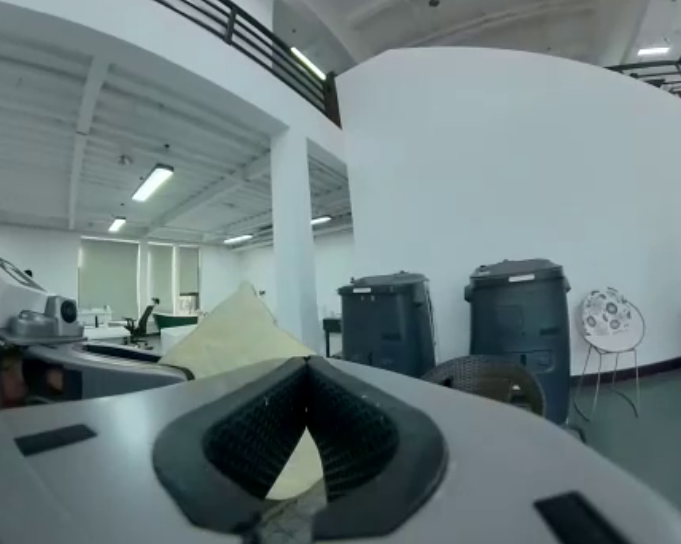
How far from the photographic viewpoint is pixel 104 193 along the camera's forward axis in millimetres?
2473

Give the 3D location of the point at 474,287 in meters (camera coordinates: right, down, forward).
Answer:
(0.773, 0.099, 1.331)

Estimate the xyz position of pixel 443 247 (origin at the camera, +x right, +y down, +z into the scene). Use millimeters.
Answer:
(918, -205, 2094)

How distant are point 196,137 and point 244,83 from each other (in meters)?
0.96

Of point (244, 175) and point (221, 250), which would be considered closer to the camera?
point (244, 175)

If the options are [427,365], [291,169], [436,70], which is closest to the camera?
[427,365]

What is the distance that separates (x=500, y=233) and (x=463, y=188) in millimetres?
496

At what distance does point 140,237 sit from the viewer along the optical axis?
4.38 m

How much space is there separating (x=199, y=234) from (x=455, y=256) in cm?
525.6

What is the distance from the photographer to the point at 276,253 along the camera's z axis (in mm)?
1823

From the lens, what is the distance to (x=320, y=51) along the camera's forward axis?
4161mm

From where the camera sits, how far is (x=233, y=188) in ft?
9.55

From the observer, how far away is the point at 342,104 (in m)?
2.57

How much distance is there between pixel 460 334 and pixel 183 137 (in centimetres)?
320.3

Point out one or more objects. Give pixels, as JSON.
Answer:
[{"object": "bread", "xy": [228, 334]}]

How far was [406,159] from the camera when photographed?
7.305 ft

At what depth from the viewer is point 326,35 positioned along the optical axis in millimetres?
2959

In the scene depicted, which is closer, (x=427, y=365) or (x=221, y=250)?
(x=427, y=365)
